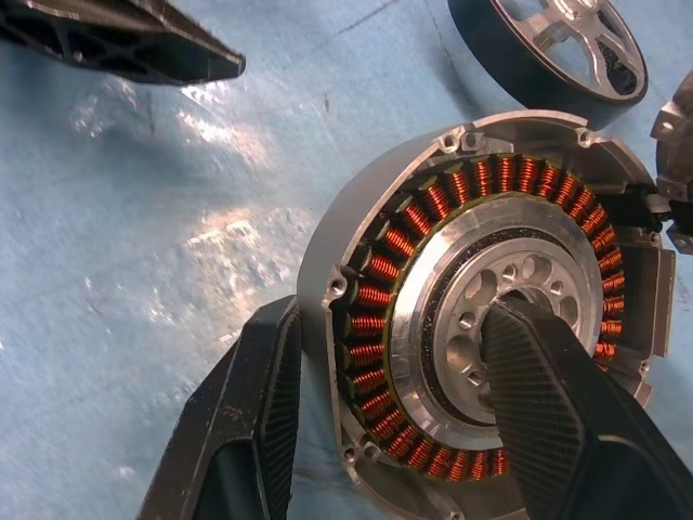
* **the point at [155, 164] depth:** 149 mm
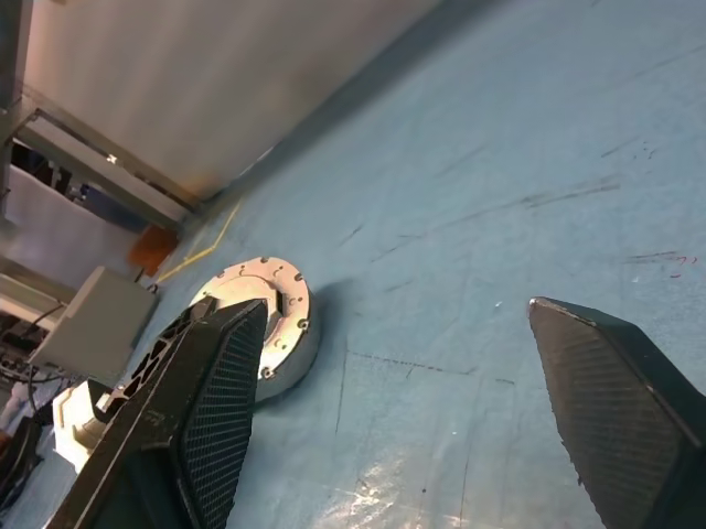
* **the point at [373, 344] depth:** 249 mm
